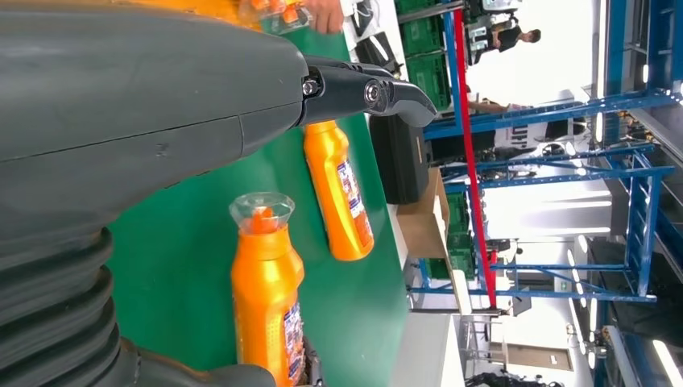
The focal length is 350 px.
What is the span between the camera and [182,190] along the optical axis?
0.35 meters
